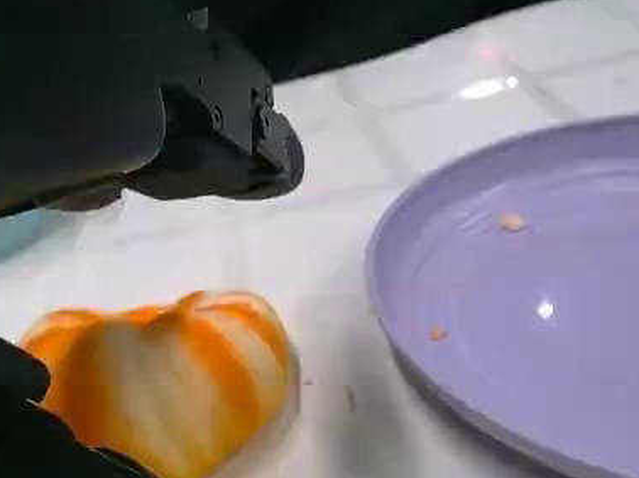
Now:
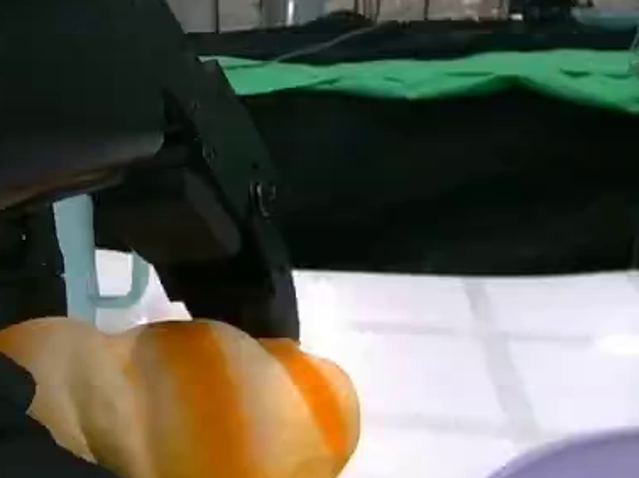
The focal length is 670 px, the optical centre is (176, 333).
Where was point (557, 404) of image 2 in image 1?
[423, 153]
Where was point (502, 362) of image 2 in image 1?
[377, 133]
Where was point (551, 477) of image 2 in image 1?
[426, 200]
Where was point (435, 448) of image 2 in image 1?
[342, 212]
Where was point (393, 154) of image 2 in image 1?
out of view
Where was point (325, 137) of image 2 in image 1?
out of view
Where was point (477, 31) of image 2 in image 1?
out of view
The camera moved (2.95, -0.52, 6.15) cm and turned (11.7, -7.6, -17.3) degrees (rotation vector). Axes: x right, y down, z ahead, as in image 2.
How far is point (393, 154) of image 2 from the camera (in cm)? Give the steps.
Match in image 1: out of view, so can't triangulate
Depth by eye ≈ 57.1 cm
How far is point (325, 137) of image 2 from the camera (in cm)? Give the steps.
Match in image 1: out of view, so can't triangulate
Depth by eye ≈ 58.4 cm
